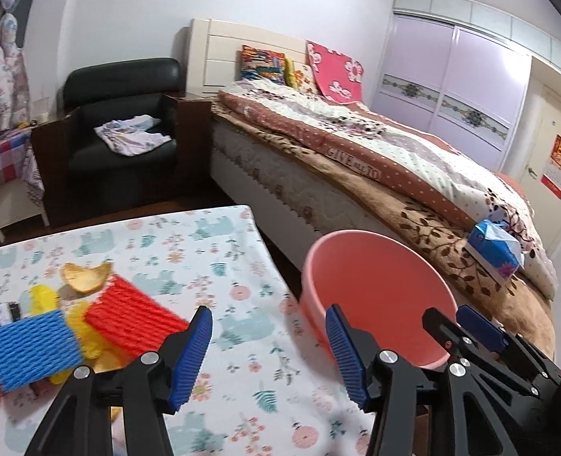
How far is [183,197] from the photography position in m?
1.286

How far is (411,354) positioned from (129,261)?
0.407 m

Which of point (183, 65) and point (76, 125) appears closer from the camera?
point (76, 125)

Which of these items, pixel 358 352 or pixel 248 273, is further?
pixel 248 273

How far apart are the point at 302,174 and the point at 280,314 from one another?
1.875ft

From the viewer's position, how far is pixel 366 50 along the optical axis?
7.194 ft

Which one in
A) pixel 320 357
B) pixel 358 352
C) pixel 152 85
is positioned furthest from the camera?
pixel 152 85

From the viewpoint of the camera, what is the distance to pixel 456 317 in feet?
0.557

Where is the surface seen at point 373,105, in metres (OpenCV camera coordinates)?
(1.223, -1.614, 2.796)

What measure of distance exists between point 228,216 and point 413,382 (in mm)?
342

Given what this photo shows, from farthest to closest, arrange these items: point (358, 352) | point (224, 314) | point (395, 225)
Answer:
point (395, 225)
point (224, 314)
point (358, 352)

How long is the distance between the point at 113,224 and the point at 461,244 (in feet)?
2.216

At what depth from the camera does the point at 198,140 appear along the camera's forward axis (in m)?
1.152

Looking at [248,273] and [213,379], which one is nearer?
[213,379]

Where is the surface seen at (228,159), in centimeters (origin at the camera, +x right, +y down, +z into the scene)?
(-24.3, -33.0, 113.1)

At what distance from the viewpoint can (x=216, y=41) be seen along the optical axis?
4.398ft

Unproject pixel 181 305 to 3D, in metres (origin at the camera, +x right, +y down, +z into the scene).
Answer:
(-0.105, 0.082, 0.238)

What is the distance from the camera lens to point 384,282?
0.369 m

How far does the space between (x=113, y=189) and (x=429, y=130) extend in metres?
2.947

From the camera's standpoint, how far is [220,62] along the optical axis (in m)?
1.445

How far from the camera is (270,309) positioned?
10.08 inches

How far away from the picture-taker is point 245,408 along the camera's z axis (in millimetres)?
165

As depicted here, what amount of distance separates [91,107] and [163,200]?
0.796 metres
